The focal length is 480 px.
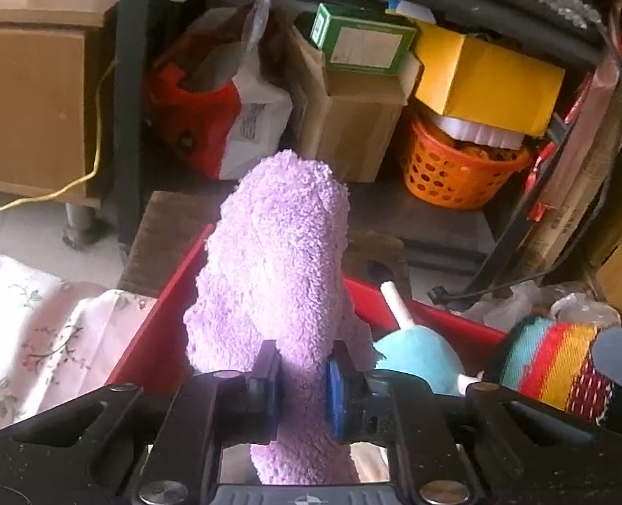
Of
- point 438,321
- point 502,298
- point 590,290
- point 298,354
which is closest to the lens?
point 298,354

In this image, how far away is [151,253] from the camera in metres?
0.407

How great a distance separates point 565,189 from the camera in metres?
0.538

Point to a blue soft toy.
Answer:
(413,360)

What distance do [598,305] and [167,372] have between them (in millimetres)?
545

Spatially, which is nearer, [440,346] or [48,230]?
[440,346]

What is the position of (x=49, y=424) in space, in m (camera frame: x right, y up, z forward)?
(-0.048, -0.032, 0.073)

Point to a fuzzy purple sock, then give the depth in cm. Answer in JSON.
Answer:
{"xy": [274, 258], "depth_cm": 13.6}

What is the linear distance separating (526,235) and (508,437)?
69.4cm

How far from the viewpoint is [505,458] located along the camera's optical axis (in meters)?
0.069

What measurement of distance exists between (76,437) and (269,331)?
0.213 feet

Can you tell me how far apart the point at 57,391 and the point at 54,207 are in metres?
0.524

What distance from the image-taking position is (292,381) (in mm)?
122

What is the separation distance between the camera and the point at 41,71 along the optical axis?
0.455 metres

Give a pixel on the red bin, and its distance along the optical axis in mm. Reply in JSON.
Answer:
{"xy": [154, 328], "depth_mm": 276}

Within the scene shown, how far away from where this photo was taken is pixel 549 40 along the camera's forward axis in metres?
0.443

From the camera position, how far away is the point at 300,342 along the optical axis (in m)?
0.124

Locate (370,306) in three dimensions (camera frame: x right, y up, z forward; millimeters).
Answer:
(42, -39, 336)

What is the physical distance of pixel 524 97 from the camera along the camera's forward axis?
575mm
